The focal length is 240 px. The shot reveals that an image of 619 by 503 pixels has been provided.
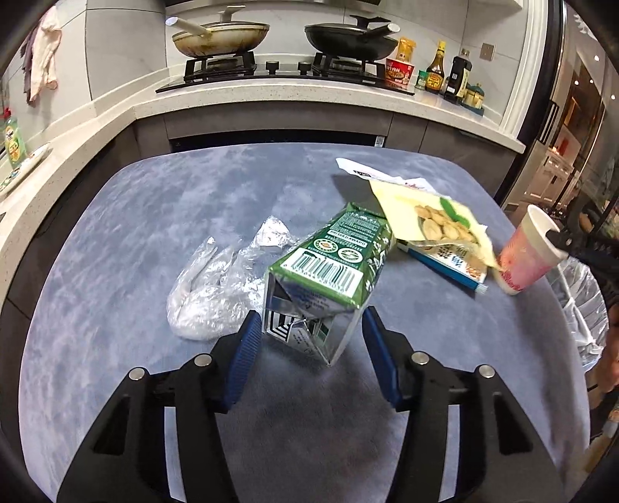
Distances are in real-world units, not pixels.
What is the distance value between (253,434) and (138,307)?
5.43 inches

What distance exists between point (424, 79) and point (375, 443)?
116.7cm

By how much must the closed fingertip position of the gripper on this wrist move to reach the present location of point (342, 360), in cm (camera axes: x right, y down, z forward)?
(2.3, 4.1, 2.0)

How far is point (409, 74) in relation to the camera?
724 millimetres

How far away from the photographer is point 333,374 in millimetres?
144

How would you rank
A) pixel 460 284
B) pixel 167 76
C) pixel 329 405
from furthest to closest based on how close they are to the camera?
1. pixel 167 76
2. pixel 460 284
3. pixel 329 405

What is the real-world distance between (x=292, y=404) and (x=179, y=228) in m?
0.200

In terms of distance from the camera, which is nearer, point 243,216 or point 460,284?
point 460,284

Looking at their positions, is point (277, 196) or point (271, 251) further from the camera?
point (277, 196)

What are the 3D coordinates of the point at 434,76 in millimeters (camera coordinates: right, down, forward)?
(541, -756, 718)

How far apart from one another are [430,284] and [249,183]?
0.230m

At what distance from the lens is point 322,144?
365 millimetres

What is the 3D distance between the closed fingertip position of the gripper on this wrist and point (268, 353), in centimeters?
5.0

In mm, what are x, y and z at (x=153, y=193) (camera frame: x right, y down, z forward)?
(-212, -78, 265)

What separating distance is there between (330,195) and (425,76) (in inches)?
38.25

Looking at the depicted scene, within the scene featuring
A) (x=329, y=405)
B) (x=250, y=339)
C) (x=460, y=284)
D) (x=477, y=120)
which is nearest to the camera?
(x=250, y=339)

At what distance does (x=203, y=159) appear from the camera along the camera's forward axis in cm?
32.0

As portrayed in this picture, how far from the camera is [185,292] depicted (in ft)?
0.481

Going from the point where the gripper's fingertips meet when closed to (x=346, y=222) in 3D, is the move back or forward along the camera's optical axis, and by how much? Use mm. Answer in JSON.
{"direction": "forward", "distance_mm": 23}

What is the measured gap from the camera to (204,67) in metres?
0.597

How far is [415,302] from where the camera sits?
0.183 m

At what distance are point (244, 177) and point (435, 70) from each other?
1026mm

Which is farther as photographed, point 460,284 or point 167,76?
point 167,76

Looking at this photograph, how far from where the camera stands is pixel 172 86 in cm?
45.2

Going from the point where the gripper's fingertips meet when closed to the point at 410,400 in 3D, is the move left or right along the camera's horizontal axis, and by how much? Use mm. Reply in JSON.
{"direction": "right", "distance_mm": 31}

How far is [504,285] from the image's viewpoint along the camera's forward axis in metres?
0.193

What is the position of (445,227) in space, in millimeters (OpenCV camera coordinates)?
(121, -21, 187)
